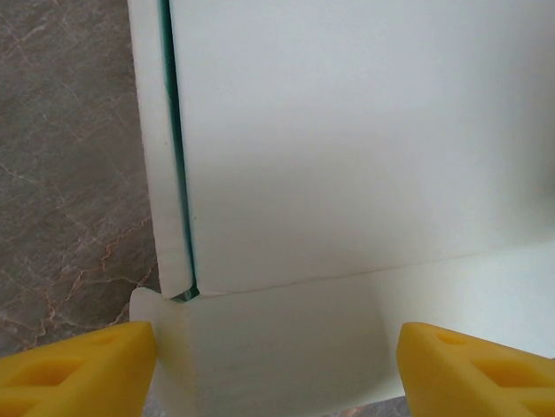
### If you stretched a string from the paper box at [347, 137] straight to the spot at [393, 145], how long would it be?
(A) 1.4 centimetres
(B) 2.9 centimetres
(A)

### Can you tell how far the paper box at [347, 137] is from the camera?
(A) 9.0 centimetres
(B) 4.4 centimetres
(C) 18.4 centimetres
(A)

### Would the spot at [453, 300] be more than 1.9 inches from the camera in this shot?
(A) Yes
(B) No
(A)

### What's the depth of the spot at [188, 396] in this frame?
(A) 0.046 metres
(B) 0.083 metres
(B)

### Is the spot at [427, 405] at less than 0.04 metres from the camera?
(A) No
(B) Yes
(A)

